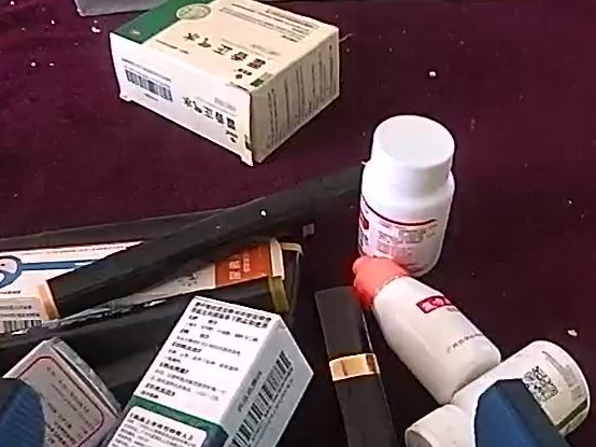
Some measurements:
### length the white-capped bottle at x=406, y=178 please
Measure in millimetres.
55 millimeters.

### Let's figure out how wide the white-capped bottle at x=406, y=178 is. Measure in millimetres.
34 millimeters.

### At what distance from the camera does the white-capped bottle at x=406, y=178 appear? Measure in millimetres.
229 millimeters.

